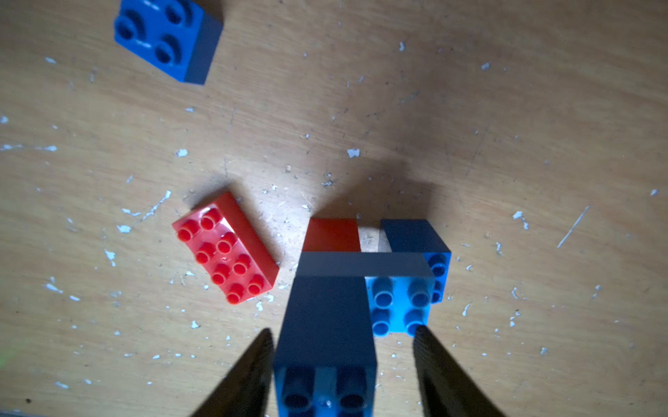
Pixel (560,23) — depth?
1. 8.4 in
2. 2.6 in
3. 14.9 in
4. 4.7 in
4
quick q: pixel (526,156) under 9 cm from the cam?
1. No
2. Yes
1
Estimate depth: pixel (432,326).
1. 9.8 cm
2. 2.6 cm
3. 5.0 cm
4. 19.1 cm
4
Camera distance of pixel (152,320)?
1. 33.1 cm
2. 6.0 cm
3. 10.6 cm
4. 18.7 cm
4
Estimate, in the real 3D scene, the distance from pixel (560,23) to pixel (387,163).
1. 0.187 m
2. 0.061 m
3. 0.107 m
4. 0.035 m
3
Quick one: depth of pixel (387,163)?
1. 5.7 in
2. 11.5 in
1
